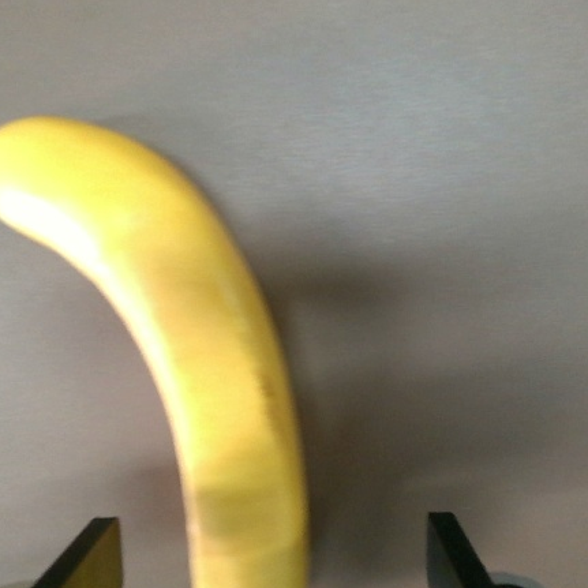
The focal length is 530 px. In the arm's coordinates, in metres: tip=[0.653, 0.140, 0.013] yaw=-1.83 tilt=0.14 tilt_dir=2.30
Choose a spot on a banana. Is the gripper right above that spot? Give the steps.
Banana: pixel (210, 363)
Going straight down, the gripper lands at: (276, 527)
Error right in the picture ≈ -0.015 m
Error up in the picture ≈ 0.056 m
Picture right, in the arm's axes = (cos(yaw), sin(yaw)) = (cos(-1.83), sin(-1.83)) = (-0.256, -0.967)
Picture up, in the arm's axes = (-sin(yaw), cos(yaw)) = (0.967, -0.256)
Move = error right × picture right + error up × picture up = -0.015 × (-0.256, -0.967) + 0.056 × (0.967, -0.256) = (0.058, 0.000) m
New position = tip + move = (0.653, 0.140) + (0.058, 0.000) = (0.711, 0.140) m
Length of the move = √(0.058² + 0.000²) = 0.058 m
Lined up (within 0.02 m)? 0.058 ≥ 0.02, so no
